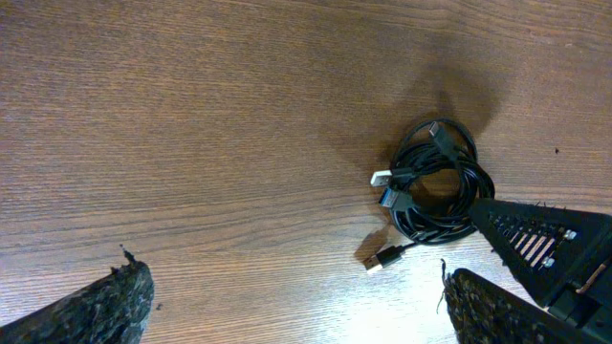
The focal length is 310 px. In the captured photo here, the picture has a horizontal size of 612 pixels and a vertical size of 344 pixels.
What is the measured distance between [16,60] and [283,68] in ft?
0.510

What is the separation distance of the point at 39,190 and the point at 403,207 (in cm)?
24.6

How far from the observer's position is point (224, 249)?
0.729 feet

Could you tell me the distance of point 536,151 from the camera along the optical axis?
29.5cm

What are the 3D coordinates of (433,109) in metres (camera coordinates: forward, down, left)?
(0.257, -0.052, -0.105)

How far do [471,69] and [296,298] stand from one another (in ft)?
0.788

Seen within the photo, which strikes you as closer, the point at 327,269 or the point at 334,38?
the point at 334,38

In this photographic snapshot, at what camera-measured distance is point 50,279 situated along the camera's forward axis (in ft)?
0.634

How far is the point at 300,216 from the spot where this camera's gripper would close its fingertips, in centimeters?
14.0

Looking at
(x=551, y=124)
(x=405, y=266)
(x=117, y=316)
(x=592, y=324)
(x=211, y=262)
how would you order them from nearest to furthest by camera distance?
(x=117, y=316) < (x=592, y=324) < (x=211, y=262) < (x=405, y=266) < (x=551, y=124)

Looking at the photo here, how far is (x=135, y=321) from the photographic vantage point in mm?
84

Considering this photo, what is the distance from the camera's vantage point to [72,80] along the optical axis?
0.184m

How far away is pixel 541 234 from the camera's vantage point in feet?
0.665

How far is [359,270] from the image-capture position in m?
0.256

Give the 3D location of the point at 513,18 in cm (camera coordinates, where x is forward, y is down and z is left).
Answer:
(27.0, -13.5, -18.1)

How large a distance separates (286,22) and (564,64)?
0.890 ft

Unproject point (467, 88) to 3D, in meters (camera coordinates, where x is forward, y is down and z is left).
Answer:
(0.264, -0.072, -0.137)

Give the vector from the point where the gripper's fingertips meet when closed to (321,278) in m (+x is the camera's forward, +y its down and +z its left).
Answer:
(0.152, 0.051, -0.013)

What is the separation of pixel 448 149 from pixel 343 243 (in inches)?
4.39

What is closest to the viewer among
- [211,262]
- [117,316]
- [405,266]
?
[117,316]

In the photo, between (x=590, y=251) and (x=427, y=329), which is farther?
(x=427, y=329)

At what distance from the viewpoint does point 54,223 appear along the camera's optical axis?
0.190m

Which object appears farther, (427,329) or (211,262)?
(427,329)

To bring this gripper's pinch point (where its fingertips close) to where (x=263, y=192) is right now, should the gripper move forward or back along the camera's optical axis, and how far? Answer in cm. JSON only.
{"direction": "forward", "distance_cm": 13.0}

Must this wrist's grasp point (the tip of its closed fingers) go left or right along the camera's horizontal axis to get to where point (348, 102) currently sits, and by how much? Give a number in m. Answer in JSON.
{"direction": "right", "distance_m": 0.033}

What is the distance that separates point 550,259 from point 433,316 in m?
0.127

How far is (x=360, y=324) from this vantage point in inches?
10.36
